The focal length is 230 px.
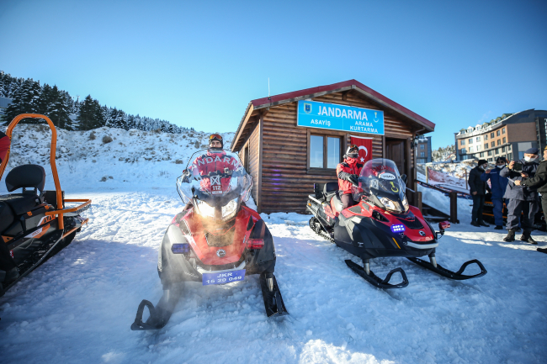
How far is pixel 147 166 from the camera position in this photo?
60.3 feet

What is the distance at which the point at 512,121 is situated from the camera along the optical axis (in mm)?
32406

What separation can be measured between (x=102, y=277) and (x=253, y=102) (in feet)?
17.3

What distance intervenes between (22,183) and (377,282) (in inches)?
158

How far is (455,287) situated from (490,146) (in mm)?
49177

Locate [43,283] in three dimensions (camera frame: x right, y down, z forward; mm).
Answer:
(-2473, 1094, 2424)

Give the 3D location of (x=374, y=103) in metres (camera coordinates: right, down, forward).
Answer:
(3.52, -2.74, 7.90)

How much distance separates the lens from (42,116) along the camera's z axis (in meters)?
2.63

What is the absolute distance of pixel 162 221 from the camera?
5.20 m

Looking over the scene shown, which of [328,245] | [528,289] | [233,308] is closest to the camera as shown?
[233,308]

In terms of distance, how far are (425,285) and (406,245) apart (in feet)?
1.78

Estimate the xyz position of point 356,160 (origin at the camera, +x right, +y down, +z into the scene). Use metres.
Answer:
(1.53, -0.40, 4.16)

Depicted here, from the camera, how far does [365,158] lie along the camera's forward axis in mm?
7641

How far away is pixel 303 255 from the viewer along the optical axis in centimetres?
342

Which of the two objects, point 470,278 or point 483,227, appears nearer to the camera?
point 470,278

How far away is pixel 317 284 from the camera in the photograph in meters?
2.56

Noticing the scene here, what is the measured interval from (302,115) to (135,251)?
573cm

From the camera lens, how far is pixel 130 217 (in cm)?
537

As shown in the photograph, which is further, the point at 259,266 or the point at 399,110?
the point at 399,110

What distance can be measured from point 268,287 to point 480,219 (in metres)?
7.00

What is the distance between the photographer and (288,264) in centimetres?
308

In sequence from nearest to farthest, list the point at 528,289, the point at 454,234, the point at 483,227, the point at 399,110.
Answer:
1. the point at 528,289
2. the point at 454,234
3. the point at 483,227
4. the point at 399,110

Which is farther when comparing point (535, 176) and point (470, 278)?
point (535, 176)
